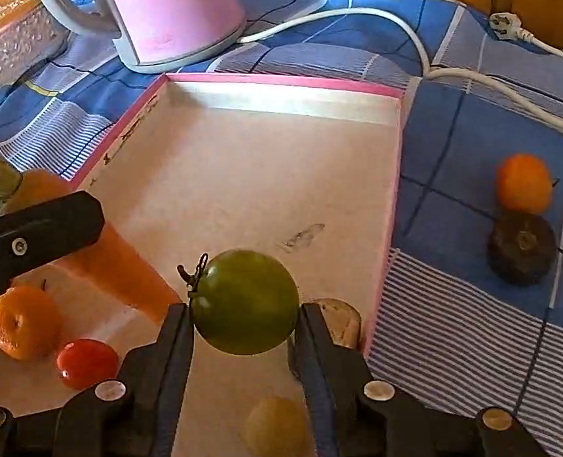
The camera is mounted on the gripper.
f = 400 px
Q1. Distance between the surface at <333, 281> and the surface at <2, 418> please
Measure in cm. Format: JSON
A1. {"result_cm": 16.1}

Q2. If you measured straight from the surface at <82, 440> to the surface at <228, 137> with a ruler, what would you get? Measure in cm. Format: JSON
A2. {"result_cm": 23.9}

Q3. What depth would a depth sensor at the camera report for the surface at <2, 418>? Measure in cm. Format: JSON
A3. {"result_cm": 6.1}

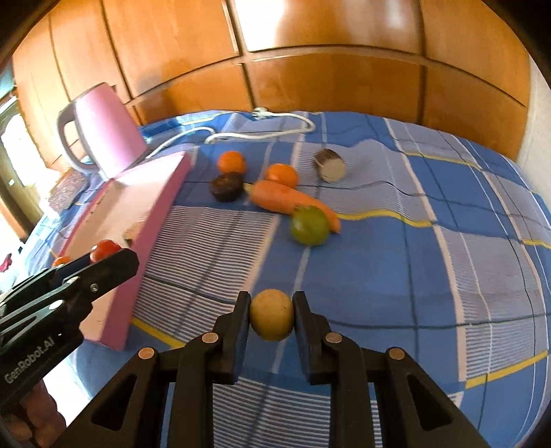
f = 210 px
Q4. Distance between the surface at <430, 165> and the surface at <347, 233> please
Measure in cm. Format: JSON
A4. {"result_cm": 19.9}

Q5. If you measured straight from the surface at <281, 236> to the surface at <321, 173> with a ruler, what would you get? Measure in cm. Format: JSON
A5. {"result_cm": 9.3}

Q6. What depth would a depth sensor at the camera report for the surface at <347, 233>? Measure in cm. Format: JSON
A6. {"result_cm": 18.2}

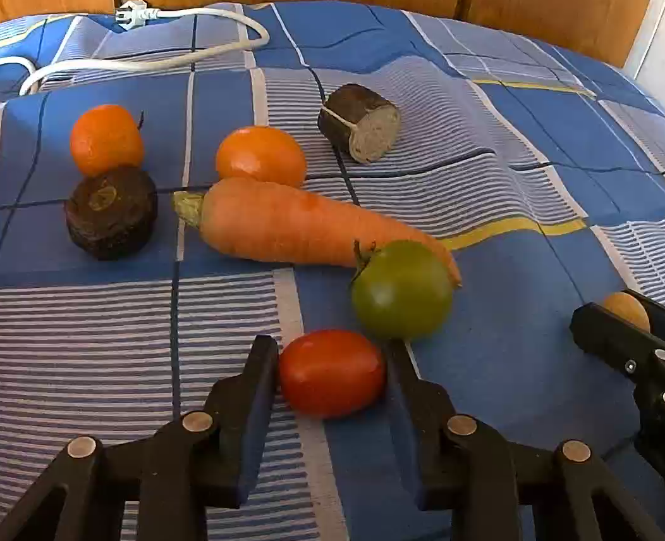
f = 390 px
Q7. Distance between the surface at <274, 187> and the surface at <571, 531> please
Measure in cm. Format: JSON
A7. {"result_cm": 13.3}

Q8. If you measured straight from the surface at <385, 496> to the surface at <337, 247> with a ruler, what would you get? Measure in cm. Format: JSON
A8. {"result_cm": 8.2}

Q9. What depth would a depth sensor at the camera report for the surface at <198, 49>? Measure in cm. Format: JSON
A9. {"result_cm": 24.1}

